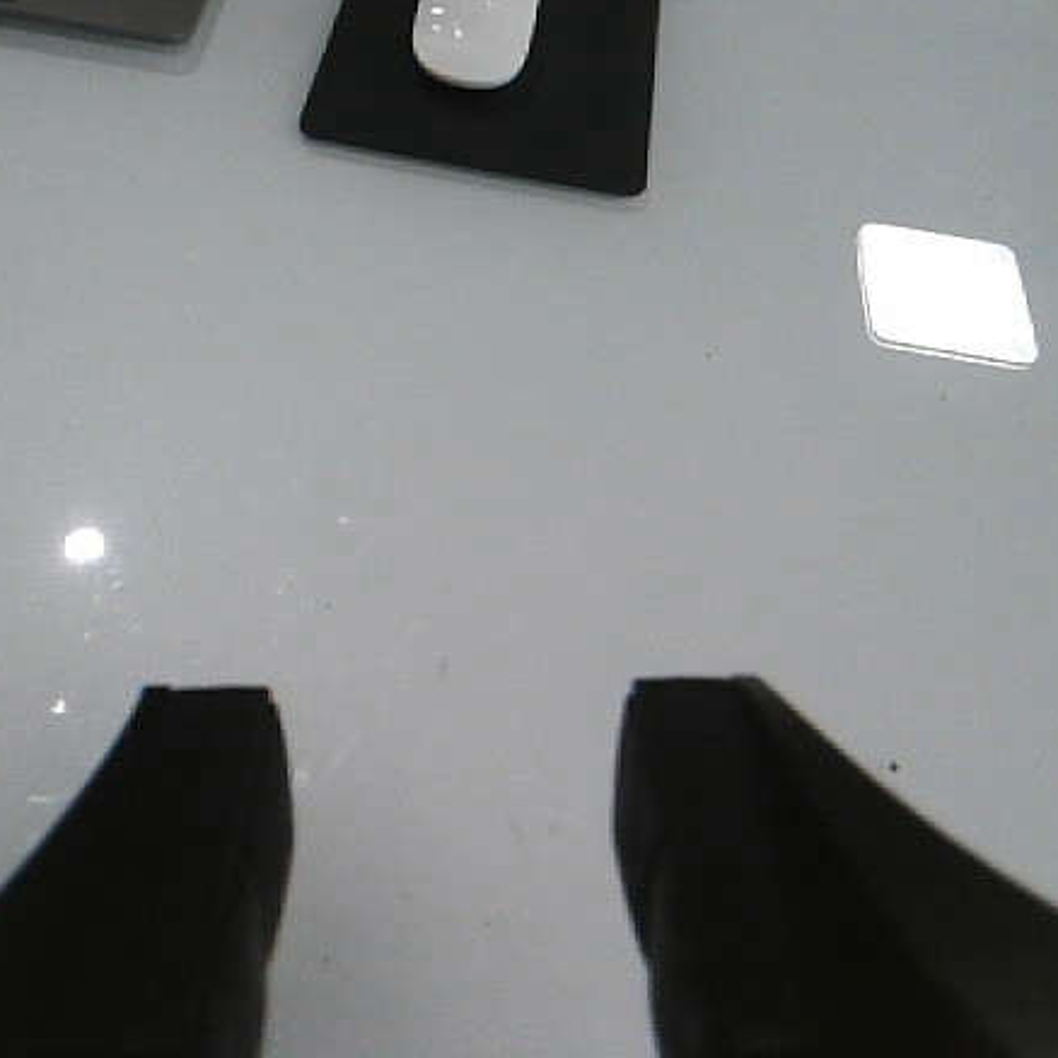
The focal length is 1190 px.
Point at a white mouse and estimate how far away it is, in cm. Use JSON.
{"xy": [477, 6], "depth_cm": 58.8}
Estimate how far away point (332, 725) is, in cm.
37.9
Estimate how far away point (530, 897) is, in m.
0.354
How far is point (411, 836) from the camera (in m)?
0.361
